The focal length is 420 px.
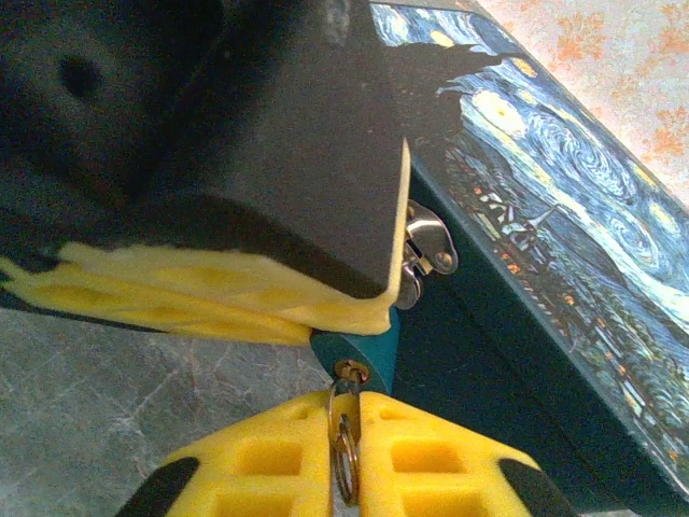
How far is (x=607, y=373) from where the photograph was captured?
0.097 meters

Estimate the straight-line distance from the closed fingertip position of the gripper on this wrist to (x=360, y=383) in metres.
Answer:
0.007

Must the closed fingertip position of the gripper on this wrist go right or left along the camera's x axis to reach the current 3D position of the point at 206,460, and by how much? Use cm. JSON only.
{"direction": "left", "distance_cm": 2.3}

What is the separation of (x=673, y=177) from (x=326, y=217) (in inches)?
20.28

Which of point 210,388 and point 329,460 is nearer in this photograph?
point 329,460

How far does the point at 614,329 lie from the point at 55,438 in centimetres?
14.6

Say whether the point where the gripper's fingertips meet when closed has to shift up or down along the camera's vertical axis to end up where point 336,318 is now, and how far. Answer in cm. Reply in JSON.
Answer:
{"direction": "up", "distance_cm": 2.4}

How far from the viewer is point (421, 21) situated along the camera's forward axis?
16.4 centimetres

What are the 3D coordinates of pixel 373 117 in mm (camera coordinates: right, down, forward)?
(3, -20, 60)

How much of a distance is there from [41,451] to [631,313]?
158 mm

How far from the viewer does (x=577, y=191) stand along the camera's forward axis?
142 mm

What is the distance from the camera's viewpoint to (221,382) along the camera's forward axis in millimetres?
132

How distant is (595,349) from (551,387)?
0.014 metres

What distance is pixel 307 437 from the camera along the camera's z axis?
0.071 meters

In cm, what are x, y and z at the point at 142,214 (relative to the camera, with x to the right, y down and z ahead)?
(-1.7, -0.3, 3.4)

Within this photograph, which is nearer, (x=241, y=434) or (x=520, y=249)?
(x=241, y=434)

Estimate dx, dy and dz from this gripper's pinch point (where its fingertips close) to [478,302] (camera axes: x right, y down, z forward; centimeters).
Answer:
(3.3, -2.3, 1.4)

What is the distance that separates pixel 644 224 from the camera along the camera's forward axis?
5.95 inches

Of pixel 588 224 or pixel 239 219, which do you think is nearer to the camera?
pixel 239 219

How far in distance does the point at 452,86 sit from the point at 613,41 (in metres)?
0.404

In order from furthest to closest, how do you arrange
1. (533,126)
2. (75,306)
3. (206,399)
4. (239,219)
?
1. (533,126)
2. (206,399)
3. (75,306)
4. (239,219)

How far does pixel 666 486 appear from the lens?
0.285 feet

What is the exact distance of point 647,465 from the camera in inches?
3.48

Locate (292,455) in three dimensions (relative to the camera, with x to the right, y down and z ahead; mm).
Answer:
(-10, 35, 73)

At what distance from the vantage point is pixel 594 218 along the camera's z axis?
13.7 cm

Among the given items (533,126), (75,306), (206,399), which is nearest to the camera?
(75,306)

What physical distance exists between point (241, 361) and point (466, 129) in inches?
4.08
